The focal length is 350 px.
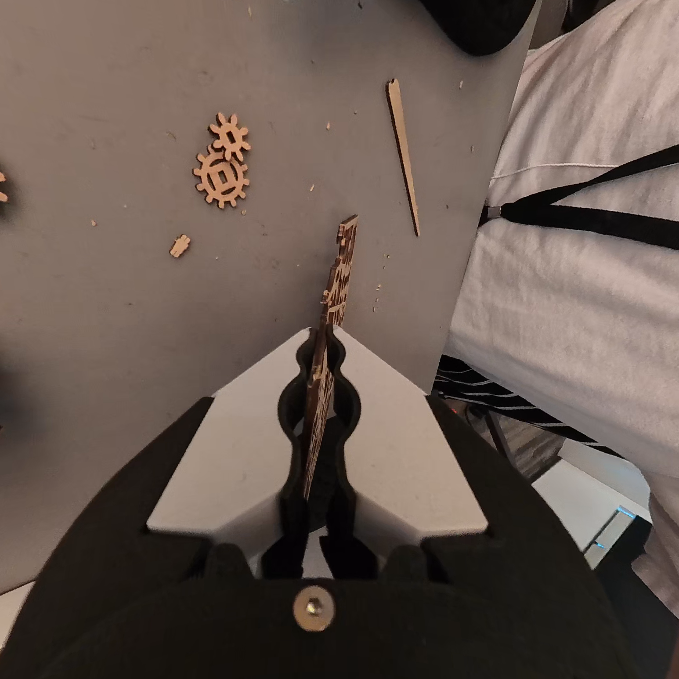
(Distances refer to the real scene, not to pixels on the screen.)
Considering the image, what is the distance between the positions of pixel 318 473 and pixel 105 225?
0.813 ft

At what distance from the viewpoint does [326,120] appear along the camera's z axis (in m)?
0.21

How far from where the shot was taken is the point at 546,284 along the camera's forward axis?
31.6 cm

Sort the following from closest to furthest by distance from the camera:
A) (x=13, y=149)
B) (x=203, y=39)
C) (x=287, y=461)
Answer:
(x=287, y=461) → (x=13, y=149) → (x=203, y=39)

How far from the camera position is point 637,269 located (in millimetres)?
274

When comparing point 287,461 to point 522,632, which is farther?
point 287,461

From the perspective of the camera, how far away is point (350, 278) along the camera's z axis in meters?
0.27

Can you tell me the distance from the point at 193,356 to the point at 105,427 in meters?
0.06

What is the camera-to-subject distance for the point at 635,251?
0.898 feet

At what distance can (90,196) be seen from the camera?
0.514 feet

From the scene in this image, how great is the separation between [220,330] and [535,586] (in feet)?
0.66

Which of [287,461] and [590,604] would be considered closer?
[590,604]

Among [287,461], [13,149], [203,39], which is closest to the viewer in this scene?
[287,461]

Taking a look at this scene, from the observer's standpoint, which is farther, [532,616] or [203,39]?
[203,39]

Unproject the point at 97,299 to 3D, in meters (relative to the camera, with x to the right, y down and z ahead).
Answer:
(-0.120, -0.019, 0.171)

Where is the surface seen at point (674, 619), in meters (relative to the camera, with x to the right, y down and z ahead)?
(0.816, 0.689, 0.857)

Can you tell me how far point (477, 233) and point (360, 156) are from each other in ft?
0.54

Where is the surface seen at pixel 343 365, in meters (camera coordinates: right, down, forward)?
(0.001, 0.009, 0.108)

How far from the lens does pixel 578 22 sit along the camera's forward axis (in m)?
1.38

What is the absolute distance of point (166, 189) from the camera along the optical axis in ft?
0.57

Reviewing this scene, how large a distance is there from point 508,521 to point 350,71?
0.24 m

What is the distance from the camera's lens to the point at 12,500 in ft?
0.58

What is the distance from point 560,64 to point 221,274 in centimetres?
32.6
